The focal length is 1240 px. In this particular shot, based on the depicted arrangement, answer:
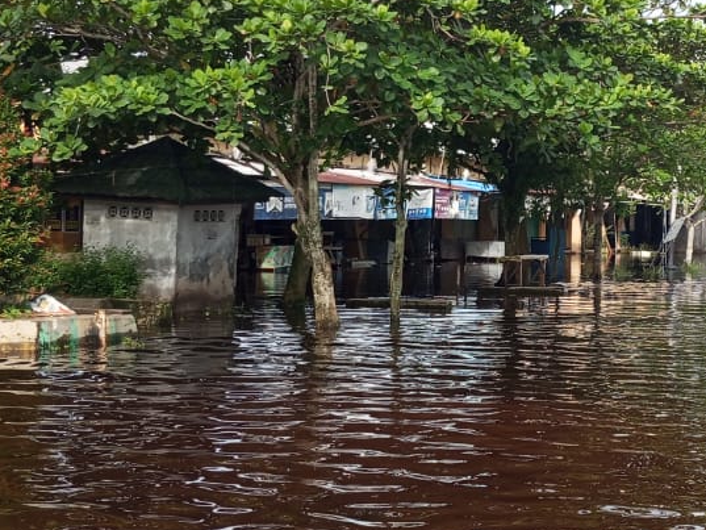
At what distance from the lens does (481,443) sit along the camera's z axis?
11.4 metres

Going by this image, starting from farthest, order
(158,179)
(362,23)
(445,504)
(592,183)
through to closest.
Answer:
(592,183), (158,179), (362,23), (445,504)

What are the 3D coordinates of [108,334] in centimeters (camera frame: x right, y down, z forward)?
(-388, 112, 2069)

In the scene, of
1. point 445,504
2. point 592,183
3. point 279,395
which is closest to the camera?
point 445,504

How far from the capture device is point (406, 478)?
983 cm

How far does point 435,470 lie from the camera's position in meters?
10.1

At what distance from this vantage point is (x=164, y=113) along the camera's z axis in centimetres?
1995

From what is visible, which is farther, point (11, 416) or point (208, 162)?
point (208, 162)

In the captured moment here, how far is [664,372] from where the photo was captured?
669 inches

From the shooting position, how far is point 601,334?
74.3 feet

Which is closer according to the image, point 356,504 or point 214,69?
point 356,504

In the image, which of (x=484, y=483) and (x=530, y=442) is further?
(x=530, y=442)

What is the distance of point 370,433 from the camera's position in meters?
12.0

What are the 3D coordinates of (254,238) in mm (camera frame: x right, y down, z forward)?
(-2908, -795, 38095)

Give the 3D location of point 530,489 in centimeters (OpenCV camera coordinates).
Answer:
(135, 172, 936)

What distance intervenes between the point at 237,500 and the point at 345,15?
1059 centimetres

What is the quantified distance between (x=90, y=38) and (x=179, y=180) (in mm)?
3875

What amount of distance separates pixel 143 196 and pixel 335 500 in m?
17.3

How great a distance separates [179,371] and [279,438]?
551 cm

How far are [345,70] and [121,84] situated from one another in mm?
3430

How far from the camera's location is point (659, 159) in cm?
3330

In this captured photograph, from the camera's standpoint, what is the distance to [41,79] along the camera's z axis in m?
22.4

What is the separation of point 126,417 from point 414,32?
9601 mm
